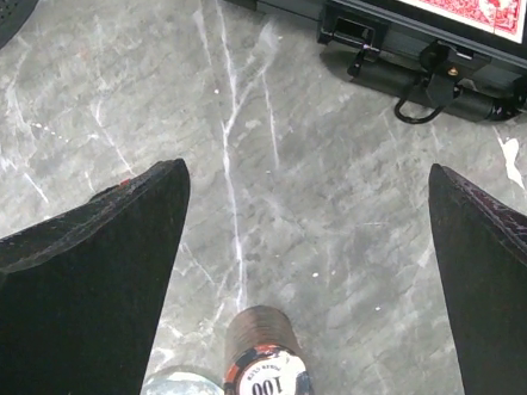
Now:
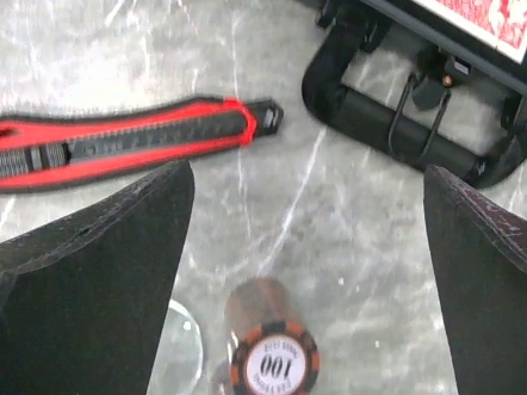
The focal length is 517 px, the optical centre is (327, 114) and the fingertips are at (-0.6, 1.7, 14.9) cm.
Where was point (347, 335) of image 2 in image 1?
[347, 316]
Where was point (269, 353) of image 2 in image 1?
[255, 381]
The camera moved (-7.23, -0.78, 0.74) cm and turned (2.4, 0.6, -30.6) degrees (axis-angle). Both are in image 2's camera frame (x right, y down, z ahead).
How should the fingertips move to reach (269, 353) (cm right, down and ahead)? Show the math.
Match in image 1: (255, 381)
Lens distortion: small
Without the rotation = (255, 381) rotated by (-2.4, -0.6, 30.6) degrees = (114, 331)
Disparity in x = 114 - 269 = -155 px
Pixels from centre = 114 - 327 = -213 px
Depth = (focal length · move right - pixels from centre · move ahead) / disparity = (517 · (-7.23) - (-213) · 0.74) / (-155) = (-3737.91 - (-157.62)) / (-155) = -3580.29 / (-155) = 23.1 cm
Right of the camera = (x - centre x) · depth / focal length = (269 - 327) · 23.1 / 517 = -2.6 cm
Down from the camera = (y - centre y) · depth / focal length = (353 - 114) · 23.1 / 517 = 10.7 cm
Offset = (right, down, depth) - fingertips = (-2.6, 10.7, 23.1) - (-0.6, 1.7, 14.9) = (-2.0, 9.0, 8.2) cm
Is that point where the fingertips would close? no
